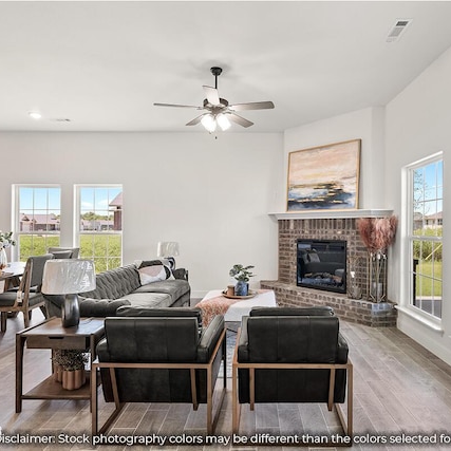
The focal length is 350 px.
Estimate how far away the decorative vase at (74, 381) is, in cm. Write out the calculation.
Endpoints: (61, 380), (85, 380)
Real span ≈ 18.3 cm
Span in the image = 85 − 61 = 24 px
Distance from the camera = focal length × real span / span in the image = 350 × 18.3 / 24 = 266.9 cm
